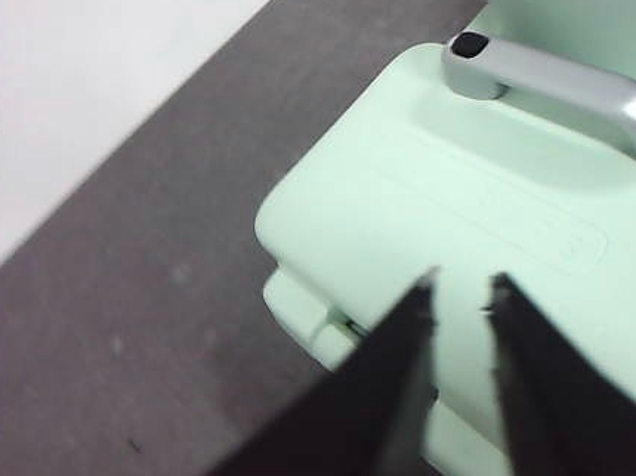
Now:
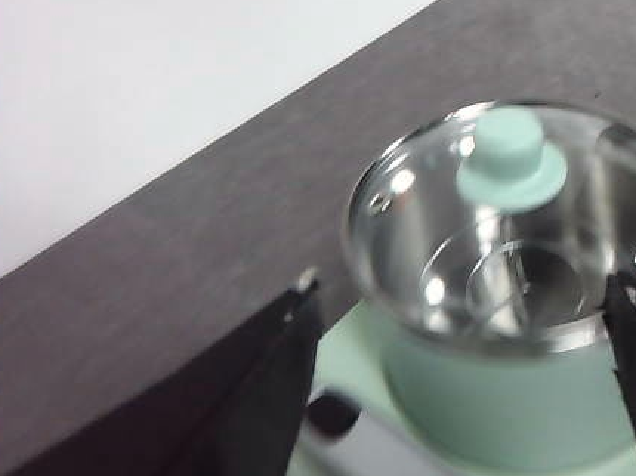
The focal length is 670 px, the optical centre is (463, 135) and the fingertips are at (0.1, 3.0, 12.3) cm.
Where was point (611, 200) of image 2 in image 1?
out of view
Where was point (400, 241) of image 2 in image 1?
out of view
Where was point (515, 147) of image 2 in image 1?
out of view
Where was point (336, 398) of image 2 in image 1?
[472, 34]
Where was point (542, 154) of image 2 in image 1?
out of view
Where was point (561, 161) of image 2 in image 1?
out of view
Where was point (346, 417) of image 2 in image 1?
[481, 42]
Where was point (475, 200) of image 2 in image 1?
out of view
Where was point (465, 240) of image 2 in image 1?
out of view
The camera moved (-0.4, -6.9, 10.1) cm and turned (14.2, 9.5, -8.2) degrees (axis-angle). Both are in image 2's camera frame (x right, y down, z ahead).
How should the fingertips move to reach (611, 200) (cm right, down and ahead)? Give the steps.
Match in image 1: out of view, so can't triangulate
Depth by eye ≈ 34.8 cm
Right of the camera = (x - centre x) * depth / focal length = (611 - 463) * 34.8 / 670 = 7.7 cm
Down from the camera = (y - centre y) * depth / focal length = (200 - 135) * 34.8 / 670 = 3.4 cm
Offset = (right, down, depth) - fingertips = (7.7, 3.4, 34.8) - (0.1, 3.0, 12.3) = (7.6, 0.4, 22.5) cm
If I closed now, would that point be between the fingertips? no
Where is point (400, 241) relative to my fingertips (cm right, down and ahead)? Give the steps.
Match in image 1: out of view, so can't triangulate
Depth by eye ≈ 33.8 cm
Right of the camera = (x - centre x) * depth / focal length = (400 - 463) * 33.8 / 670 = -3.2 cm
Down from the camera = (y - centre y) * depth / focal length = (241 - 135) * 33.8 / 670 = 5.3 cm
Offset = (right, down, depth) - fingertips = (-3.2, 5.3, 33.8) - (0.1, 3.0, 12.3) = (-3.3, 2.3, 21.5) cm
If I closed now, would that point be between the fingertips? no
